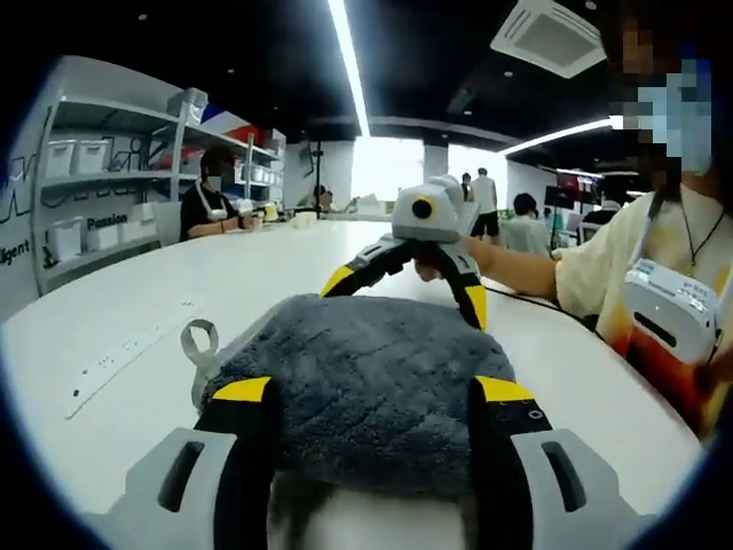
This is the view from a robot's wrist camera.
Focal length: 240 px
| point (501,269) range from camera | 37.2 centimeters |
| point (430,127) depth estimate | 452.9 centimeters |
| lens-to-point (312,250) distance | 70.2 centimeters |
